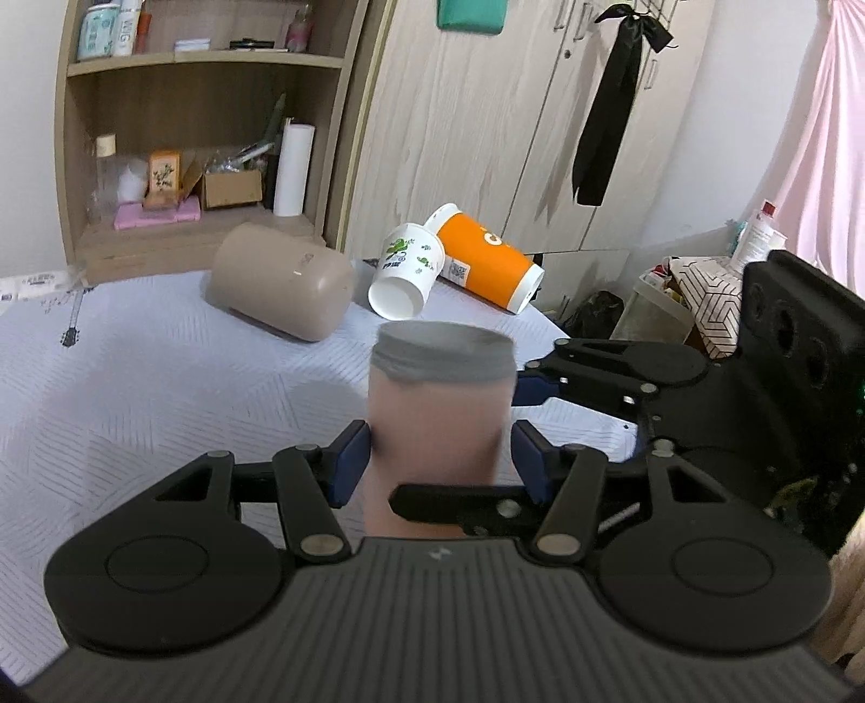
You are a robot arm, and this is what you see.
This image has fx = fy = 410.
A gripper closing on the orange paper cup near (481, 264) needs an opening of about 0.07 m.
Checking the beige tumbler near (443, 382) against the grey patterned cloth near (163, 379), the one with less depth is the beige tumbler.
The orange paper cup near (481, 264) has a depth from the camera of 0.43 m.
